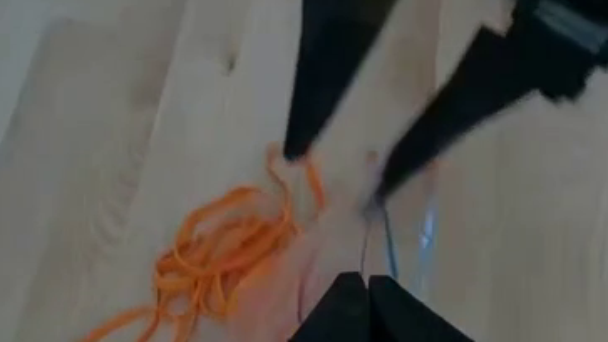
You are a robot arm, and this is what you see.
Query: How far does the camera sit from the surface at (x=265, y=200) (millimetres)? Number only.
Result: 325
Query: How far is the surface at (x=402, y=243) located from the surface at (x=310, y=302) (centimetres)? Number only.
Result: 6.6
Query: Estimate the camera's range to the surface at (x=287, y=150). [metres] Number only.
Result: 0.188
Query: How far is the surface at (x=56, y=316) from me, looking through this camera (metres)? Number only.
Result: 0.293
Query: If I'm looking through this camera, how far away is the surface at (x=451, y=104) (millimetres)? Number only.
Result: 155
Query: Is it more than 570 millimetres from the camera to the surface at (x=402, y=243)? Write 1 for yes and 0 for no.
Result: 0
